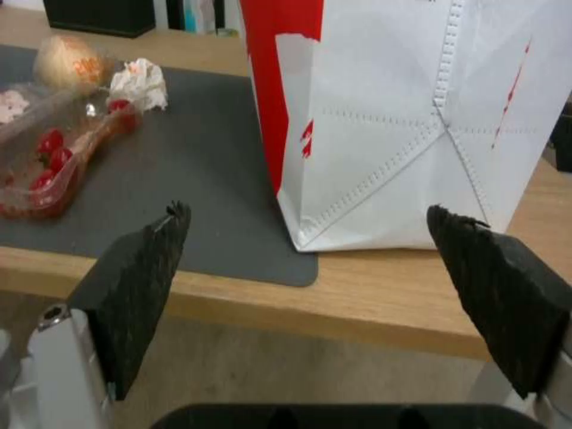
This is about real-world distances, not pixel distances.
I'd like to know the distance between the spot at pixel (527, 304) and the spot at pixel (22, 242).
34.8 centimetres
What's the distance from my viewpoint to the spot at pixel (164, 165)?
35.5 centimetres
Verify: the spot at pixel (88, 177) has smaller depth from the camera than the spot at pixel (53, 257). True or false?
false
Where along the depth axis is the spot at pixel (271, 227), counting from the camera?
28.5 centimetres
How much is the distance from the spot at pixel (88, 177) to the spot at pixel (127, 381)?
31.0 centimetres
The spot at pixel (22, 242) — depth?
25.5 centimetres
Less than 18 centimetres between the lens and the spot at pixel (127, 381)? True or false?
true
